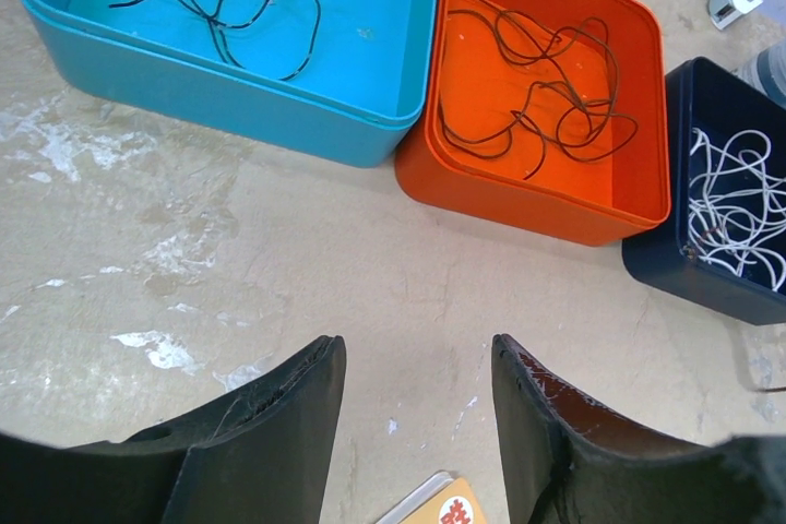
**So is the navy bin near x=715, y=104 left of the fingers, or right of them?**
In the photo, the navy bin near x=715, y=104 is found to the right of the gripper.

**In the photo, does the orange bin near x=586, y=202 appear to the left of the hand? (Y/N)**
N

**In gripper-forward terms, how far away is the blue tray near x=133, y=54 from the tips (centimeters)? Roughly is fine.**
The axial distance from the jaws to the blue tray near x=133, y=54 is 13 centimeters.

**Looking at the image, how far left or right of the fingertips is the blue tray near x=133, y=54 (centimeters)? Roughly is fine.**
The left-right offset of the blue tray near x=133, y=54 with respect to the end effector is 13 centimeters left.

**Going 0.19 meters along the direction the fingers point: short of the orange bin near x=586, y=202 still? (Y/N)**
N

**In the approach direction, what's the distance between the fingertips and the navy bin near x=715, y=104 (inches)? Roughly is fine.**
Along where the gripper points, the separation between its tips and the navy bin near x=715, y=104 is 12 inches.

